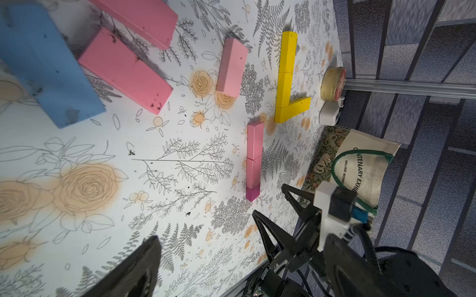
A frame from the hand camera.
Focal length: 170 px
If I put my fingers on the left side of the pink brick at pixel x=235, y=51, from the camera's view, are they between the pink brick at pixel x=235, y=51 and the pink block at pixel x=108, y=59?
Yes
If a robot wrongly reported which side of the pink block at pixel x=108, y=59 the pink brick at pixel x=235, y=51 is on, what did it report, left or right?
Left
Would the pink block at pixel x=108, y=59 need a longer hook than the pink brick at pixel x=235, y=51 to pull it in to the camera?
No
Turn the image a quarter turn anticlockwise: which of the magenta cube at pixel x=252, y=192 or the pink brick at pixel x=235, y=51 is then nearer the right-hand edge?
The magenta cube
